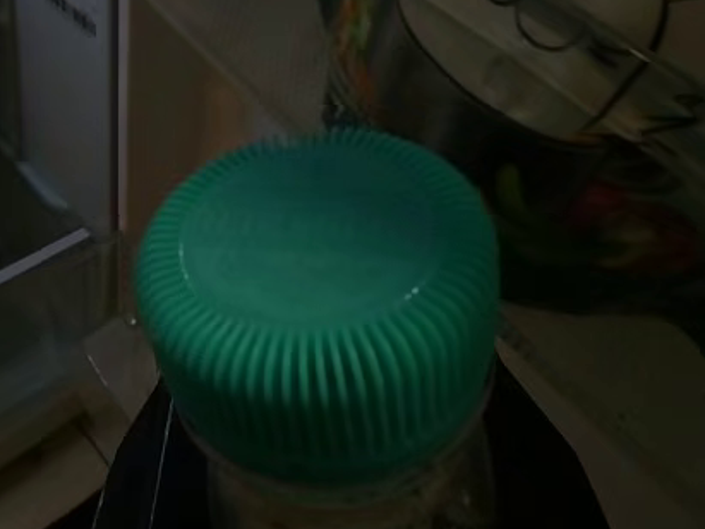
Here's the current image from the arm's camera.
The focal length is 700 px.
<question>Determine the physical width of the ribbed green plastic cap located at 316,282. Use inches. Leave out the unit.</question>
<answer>1.2</answer>
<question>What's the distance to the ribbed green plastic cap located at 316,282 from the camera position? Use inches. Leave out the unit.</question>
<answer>2.4</answer>
